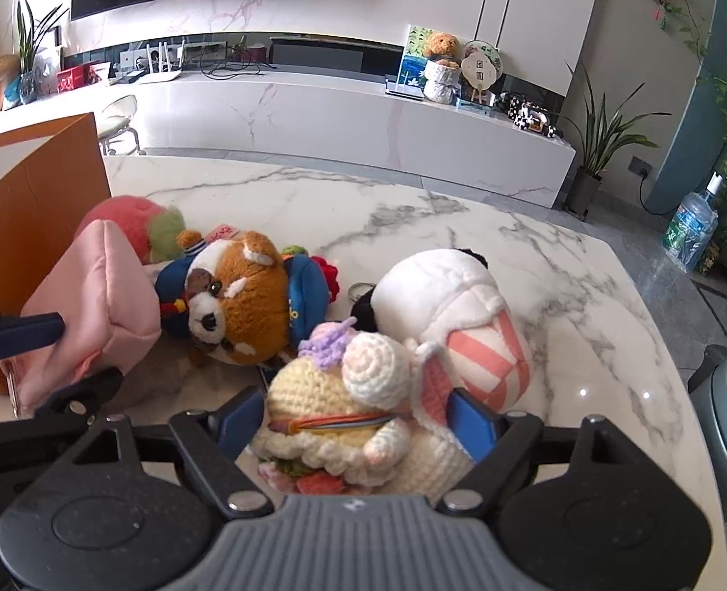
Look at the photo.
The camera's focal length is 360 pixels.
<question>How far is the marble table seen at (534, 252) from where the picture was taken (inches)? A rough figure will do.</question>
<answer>The depth is 15 inches.</answer>
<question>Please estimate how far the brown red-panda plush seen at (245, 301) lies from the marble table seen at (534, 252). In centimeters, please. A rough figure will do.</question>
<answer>Straight line: 32 centimeters.</answer>
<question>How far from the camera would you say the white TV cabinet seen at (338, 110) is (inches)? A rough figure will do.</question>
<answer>The white TV cabinet seen at (338, 110) sits about 49 inches away.</answer>
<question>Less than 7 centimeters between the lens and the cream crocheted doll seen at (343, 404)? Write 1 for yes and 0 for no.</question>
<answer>0</answer>
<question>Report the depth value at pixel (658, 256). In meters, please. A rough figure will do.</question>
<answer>Somewhere near 1.44 meters.</answer>
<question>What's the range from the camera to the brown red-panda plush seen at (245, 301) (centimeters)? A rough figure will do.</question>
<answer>16 centimeters.</answer>
